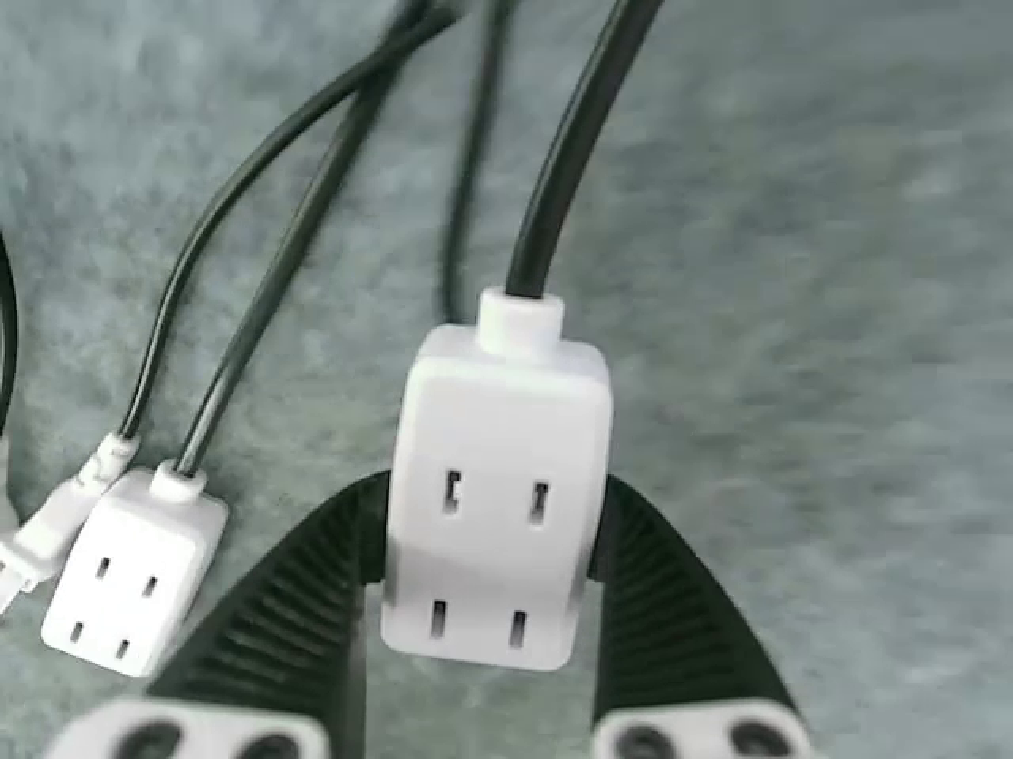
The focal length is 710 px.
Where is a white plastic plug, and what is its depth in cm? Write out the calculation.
Position in the image: (504, 434)
Opposite edges: (395, 462), (601, 491)
Apparent size = sqrt((601 - 395)^2 + (491 - 462)^2) = 208 px
Physical size ≈ 3.4 cm
Distance from the camera = focal length * physical size / apparent size = 710 * 3.4 / 208 = 11.6 cm
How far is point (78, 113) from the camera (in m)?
0.158
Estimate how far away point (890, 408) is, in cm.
18.3
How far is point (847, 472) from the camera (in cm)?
18.9
